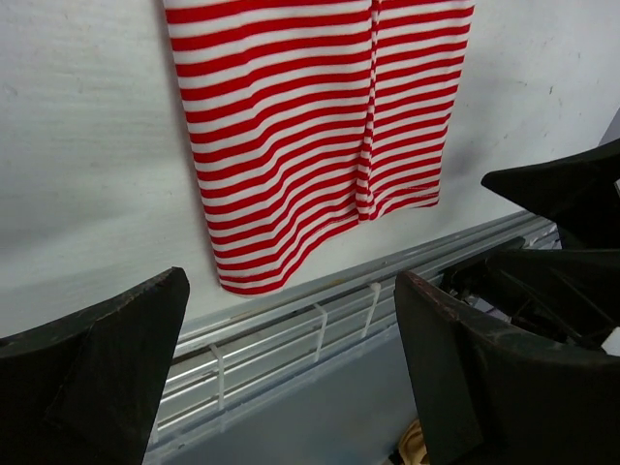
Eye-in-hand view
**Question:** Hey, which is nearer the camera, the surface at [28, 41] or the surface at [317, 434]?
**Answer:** surface at [28, 41]

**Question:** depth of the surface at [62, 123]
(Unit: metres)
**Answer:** 0.140

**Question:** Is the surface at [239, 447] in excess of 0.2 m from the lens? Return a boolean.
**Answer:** true

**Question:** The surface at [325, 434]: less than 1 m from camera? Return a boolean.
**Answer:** true

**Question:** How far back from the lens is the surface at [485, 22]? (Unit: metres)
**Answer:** 0.263

